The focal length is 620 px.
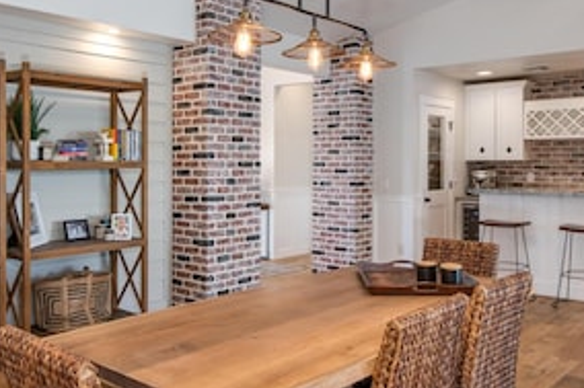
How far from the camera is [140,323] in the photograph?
88.7 inches

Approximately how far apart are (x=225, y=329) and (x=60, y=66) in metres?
2.89

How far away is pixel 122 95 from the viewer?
15.6ft

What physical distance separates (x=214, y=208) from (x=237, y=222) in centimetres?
30

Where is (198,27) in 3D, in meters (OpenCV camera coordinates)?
(-0.73, -1.30, 4.77)

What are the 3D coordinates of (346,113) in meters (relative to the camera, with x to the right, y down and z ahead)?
(0.57, -0.86, 6.59)

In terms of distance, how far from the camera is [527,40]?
569 centimetres

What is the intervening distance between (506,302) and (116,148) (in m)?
3.03

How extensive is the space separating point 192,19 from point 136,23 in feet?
1.76

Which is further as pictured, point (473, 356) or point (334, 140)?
point (334, 140)

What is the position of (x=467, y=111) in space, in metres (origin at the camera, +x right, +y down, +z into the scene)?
(2.06, -0.98, 7.37)

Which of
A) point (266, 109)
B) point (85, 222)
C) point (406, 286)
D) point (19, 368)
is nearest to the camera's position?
point (19, 368)

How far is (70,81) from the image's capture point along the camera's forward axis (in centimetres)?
409

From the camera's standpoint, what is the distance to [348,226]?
6614 mm

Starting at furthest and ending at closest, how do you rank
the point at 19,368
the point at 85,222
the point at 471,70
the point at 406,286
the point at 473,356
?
the point at 471,70, the point at 85,222, the point at 406,286, the point at 473,356, the point at 19,368

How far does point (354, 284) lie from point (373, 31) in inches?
167

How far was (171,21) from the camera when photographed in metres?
4.59

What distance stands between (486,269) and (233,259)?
221 cm

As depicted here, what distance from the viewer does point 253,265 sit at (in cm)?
519

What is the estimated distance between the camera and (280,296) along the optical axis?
2.70m

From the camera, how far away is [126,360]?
1.84m

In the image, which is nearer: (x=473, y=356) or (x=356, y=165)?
(x=473, y=356)

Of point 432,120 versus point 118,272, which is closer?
point 118,272
